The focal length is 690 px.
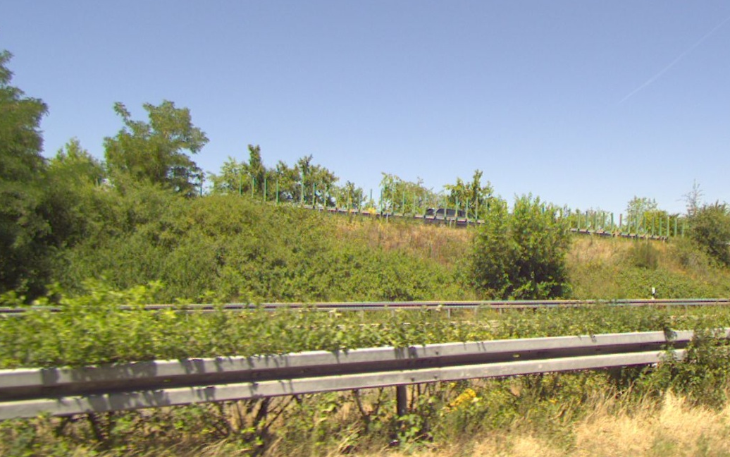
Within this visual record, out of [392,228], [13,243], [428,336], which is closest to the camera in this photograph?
[428,336]

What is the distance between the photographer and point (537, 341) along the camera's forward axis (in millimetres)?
6128

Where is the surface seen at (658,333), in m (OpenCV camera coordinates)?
(2.97, 1.02, 6.80)

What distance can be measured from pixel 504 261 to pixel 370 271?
6.54 metres

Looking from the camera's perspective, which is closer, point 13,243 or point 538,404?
point 538,404

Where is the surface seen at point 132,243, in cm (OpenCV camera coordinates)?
(-843, 55, 2598)

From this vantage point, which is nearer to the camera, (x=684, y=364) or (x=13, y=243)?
(x=684, y=364)

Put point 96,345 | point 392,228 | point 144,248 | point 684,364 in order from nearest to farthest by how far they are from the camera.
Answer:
point 96,345
point 684,364
point 144,248
point 392,228

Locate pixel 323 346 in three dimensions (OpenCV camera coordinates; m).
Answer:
(-0.31, 0.86, 5.28)

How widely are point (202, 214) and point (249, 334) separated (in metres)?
26.9

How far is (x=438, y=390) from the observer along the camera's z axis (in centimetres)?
695

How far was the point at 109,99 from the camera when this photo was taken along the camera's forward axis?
33.3 meters

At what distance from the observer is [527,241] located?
32062 mm

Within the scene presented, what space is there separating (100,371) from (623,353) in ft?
15.5

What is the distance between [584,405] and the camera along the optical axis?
21.3ft

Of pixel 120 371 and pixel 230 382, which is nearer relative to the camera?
pixel 120 371

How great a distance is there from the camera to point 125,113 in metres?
33.9

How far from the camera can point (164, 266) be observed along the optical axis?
27088 millimetres

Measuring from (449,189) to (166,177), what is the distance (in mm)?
22868

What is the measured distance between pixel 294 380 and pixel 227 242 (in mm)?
24878

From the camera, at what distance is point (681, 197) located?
4449cm

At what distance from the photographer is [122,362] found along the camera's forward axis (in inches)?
181

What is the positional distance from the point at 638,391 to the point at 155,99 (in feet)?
99.9
